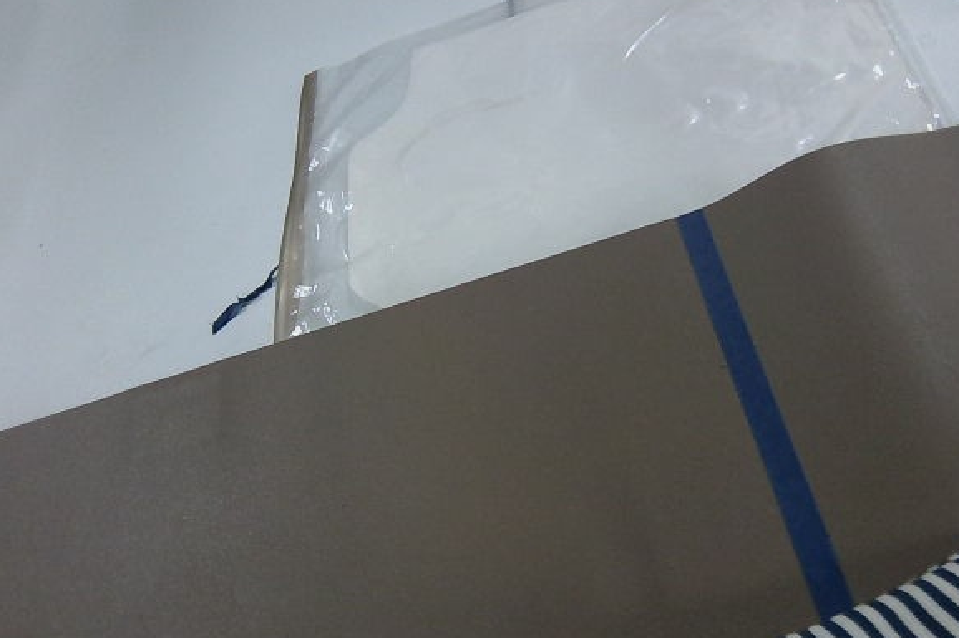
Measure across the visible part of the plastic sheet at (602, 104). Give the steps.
Physical size ≈ 37.5 cm
Edges: (290, 211), (881, 9)
Size in pixels = √((881 − 290)² + (211 − 9)²) = 625 px
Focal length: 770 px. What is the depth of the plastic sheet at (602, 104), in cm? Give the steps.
Depth = focal length × physical size / size in pixels = 770 × 37.5 / 625 = 46.2 cm
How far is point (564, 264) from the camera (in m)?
0.29
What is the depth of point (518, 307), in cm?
28.6
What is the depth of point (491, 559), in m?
0.24
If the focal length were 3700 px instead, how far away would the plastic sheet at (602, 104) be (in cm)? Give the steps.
Depth = focal length × physical size / size in pixels = 3700 × 37.5 / 625 = 222.0 cm
